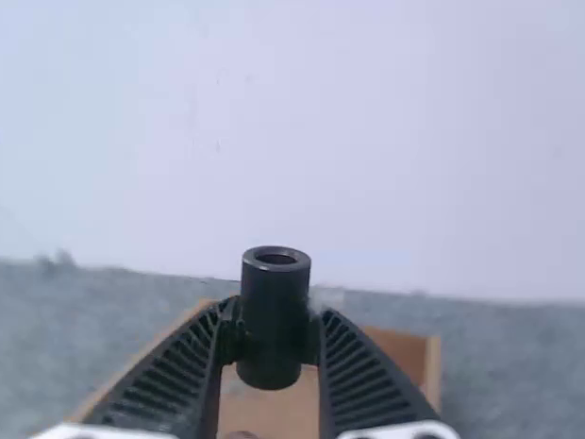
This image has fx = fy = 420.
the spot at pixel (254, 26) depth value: 32.4cm
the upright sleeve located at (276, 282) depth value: 10.3cm
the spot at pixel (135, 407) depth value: 7.8cm
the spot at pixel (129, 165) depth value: 38.9cm
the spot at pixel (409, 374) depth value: 24.6cm
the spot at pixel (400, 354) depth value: 24.4cm
